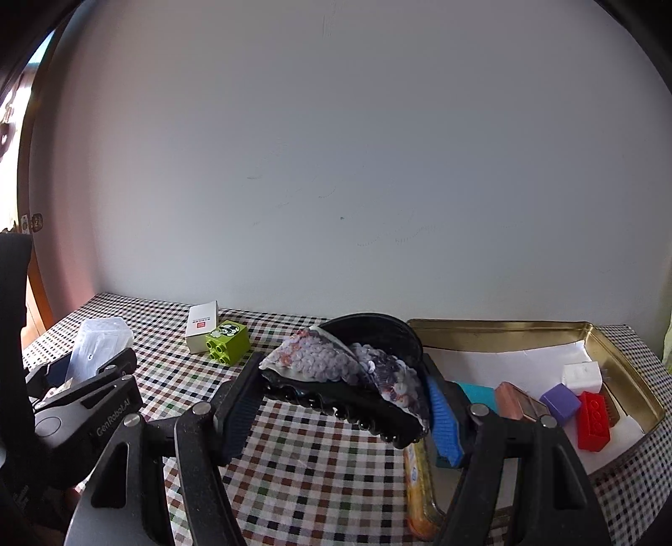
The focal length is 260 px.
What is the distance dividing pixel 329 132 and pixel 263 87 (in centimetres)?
11.0

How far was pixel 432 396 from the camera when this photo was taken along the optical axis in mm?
86

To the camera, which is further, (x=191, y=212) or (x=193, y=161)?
(x=191, y=212)

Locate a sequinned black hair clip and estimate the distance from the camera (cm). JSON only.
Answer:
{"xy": [349, 378], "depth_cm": 9.4}

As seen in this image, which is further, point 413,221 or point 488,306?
point 488,306

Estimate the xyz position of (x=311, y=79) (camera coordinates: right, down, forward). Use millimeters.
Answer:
(-31, -248, 231)

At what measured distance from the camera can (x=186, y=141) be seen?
0.276m

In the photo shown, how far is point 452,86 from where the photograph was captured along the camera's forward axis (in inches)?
8.31

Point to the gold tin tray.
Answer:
(622, 357)

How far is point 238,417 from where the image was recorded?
0.247ft

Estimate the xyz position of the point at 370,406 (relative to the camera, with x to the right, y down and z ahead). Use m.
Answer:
(0.012, 0.043, 0.087)

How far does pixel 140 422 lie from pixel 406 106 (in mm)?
338

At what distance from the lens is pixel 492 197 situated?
260mm

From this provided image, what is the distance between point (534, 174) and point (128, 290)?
2.322 ft

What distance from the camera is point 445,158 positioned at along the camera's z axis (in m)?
0.253

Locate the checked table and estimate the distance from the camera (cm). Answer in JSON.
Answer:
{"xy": [319, 475], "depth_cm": 14.9}

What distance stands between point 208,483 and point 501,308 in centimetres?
38.0

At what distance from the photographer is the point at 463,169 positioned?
0.254 m

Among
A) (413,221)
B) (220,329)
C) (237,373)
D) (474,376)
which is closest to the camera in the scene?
(474,376)

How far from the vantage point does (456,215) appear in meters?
0.277
